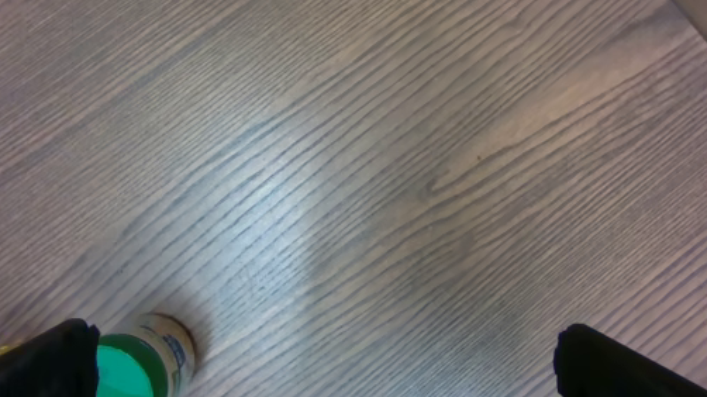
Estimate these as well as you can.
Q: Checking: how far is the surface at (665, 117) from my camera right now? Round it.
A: Approximately 37 centimeters.
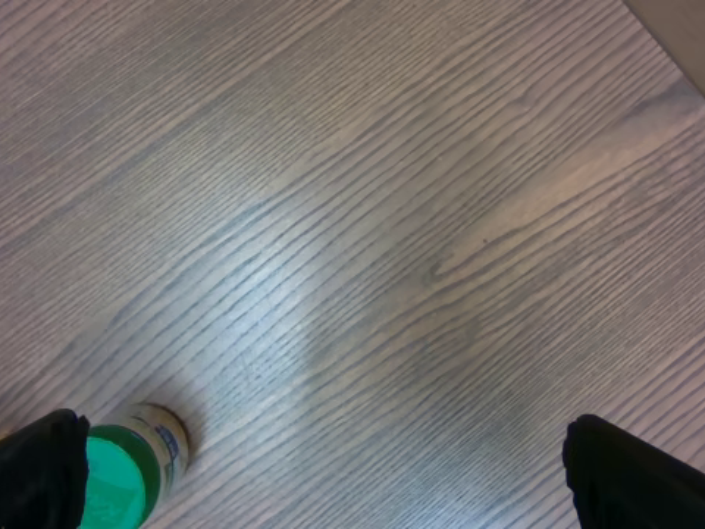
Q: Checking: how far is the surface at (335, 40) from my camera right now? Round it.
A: Approximately 37 centimeters.
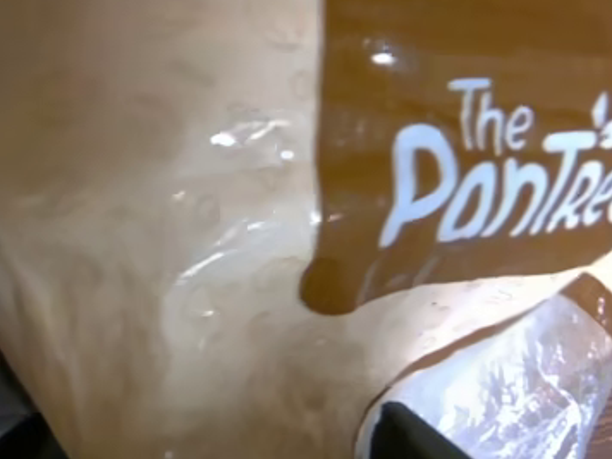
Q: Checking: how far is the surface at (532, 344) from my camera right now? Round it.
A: Approximately 13 centimeters.
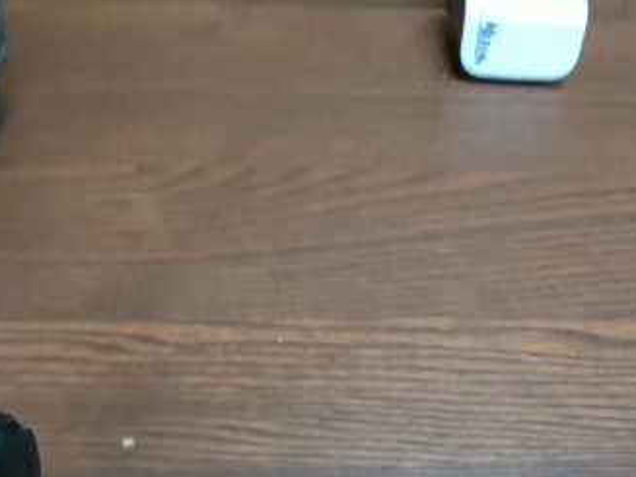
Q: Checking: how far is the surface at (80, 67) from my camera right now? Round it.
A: Approximately 46 centimeters.
